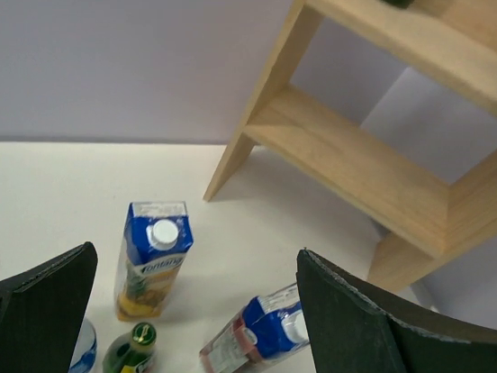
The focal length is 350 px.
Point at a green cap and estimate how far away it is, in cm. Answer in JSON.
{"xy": [143, 332], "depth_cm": 36.9}
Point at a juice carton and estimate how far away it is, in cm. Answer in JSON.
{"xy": [158, 240], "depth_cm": 38.2}
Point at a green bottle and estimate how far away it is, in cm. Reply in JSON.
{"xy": [130, 359], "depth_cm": 40.0}
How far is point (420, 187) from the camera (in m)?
0.633
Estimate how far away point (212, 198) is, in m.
0.752
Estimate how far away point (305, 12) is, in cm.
45.0
